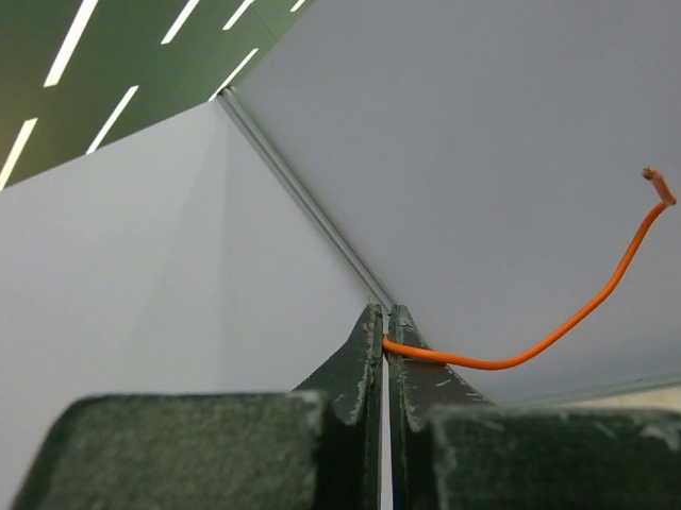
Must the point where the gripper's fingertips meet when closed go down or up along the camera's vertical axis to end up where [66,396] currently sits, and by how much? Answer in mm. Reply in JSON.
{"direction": "down", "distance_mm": 167}

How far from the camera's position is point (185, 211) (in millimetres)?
856

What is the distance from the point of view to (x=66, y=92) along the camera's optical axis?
3639 mm

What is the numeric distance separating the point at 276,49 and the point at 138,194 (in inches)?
15.02

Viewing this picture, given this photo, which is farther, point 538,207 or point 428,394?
point 538,207

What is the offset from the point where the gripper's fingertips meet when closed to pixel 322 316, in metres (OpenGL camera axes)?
(-0.050, -0.109, -0.828)

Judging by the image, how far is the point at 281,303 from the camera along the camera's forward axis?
0.918m

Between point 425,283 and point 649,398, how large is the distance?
497mm

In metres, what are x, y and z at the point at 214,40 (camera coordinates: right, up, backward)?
(-1.105, 1.898, -4.174)

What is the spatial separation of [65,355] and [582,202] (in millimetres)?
834

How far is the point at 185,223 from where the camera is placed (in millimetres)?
847

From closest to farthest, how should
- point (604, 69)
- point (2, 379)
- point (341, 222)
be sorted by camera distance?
1. point (2, 379)
2. point (604, 69)
3. point (341, 222)

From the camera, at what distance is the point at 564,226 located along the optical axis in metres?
0.808

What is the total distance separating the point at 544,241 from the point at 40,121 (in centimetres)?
396.4

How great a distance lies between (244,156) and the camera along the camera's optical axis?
995 mm

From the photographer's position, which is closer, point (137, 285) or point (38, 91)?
point (137, 285)

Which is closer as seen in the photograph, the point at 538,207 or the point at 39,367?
the point at 39,367

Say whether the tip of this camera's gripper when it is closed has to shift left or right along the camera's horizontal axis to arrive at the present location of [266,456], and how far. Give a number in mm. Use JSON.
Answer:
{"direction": "left", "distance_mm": 20}

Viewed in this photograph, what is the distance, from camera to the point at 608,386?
915mm

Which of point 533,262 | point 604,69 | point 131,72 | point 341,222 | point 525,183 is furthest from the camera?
point 131,72

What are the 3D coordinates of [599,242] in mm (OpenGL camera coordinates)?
(472, 22, -791)

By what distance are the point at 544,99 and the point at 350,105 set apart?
358mm

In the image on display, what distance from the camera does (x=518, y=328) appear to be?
3.202 ft

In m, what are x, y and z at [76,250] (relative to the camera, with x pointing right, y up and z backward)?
(-0.386, 0.007, -0.712)

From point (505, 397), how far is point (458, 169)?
0.604m

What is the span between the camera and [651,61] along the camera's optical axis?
0.617 metres

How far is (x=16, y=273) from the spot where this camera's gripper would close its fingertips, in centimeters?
67.2
